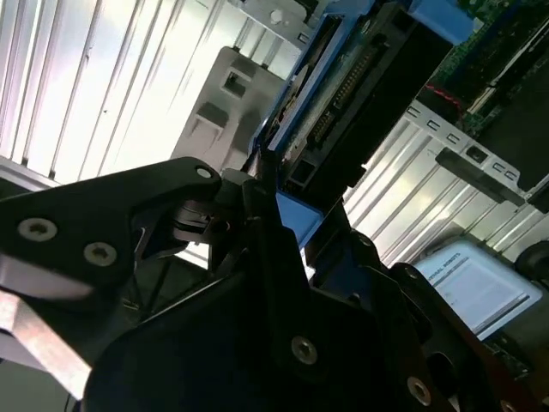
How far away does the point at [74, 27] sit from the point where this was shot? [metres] 0.406
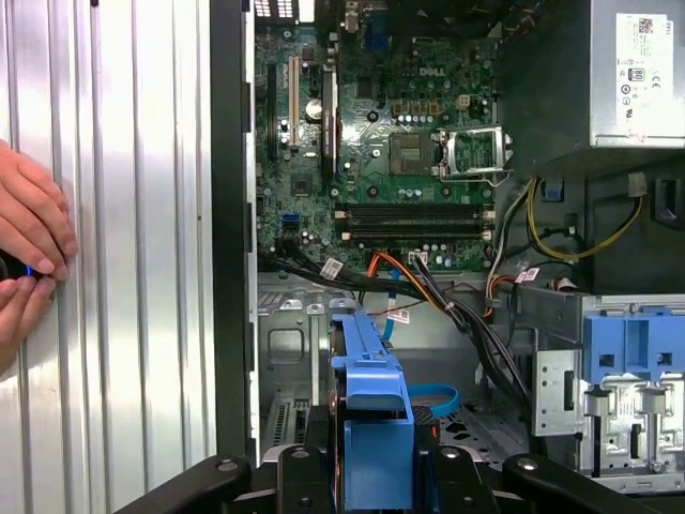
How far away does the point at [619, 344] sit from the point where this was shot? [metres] 0.289
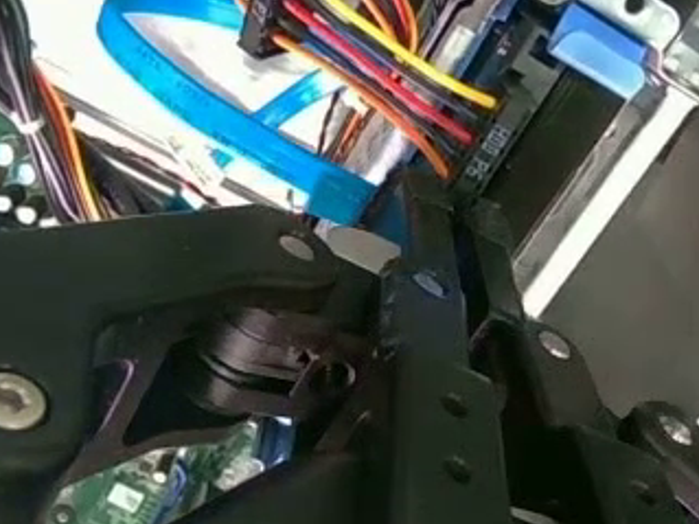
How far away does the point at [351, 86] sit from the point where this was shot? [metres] 0.160
